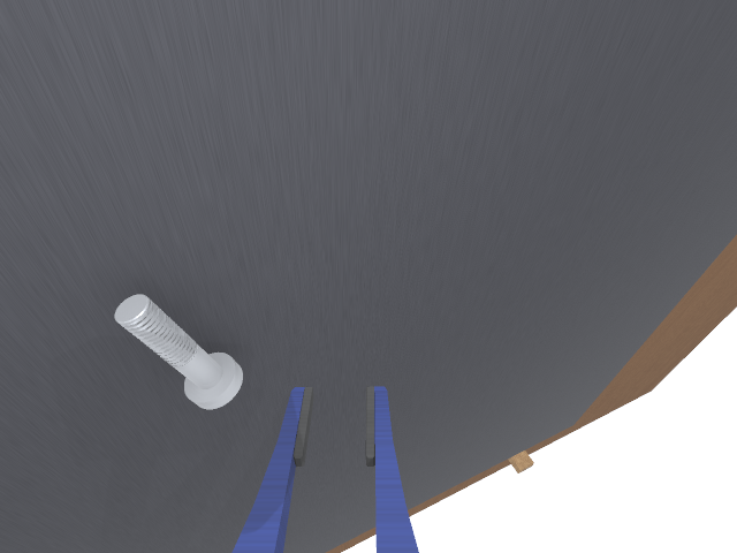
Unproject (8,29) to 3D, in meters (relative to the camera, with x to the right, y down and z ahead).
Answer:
(-0.077, -0.053, 0.084)

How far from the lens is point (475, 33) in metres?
0.129

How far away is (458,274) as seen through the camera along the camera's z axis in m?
0.215

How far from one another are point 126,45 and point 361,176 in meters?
0.078

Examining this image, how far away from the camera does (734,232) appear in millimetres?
355

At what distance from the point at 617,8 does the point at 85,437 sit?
0.914ft

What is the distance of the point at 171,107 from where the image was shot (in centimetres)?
10.6

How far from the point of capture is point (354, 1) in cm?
10.8

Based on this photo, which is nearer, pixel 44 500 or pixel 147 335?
pixel 147 335

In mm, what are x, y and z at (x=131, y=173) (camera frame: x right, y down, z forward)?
(-68, -30, 113)

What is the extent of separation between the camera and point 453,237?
0.631ft

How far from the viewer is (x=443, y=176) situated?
0.164 m

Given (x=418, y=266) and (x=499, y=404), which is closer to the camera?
(x=418, y=266)

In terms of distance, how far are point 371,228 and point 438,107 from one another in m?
0.053

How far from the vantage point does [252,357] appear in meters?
0.187

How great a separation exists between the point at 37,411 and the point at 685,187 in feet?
1.225

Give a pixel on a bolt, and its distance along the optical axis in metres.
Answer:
(182, 353), 0.144 metres

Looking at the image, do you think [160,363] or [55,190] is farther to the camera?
[160,363]
